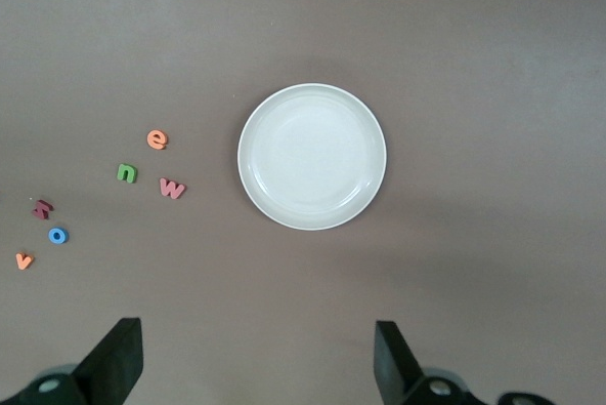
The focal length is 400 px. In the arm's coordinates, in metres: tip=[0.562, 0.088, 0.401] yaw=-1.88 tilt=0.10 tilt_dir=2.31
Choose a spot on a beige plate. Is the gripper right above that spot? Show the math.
Beige plate: at (312, 155)
Going straight down, the gripper lands at: (291, 171)
Offset right in the image: about 0.029 m
Offset up in the image: about 0.023 m
Image right, in the arm's axes = (cos(yaw), sin(yaw)) = (cos(-1.88), sin(-1.88)) = (-0.304, -0.953)
Image up, in the arm's axes = (-sin(yaw), cos(yaw)) = (0.953, -0.304)
Move = offset right * image right + offset up * image up = 0.029 * (-0.304, -0.953) + 0.023 * (0.953, -0.304) = (0.013, -0.035) m
Goal = tip + move = (0.562, 0.088) + (0.013, -0.035) = (0.575, 0.053) m
Distance to move = sqrt(0.013^2 + (-0.035)^2) = 0.037 m
Lined up (within 0.02 m)? 0.037 >= 0.02, so no
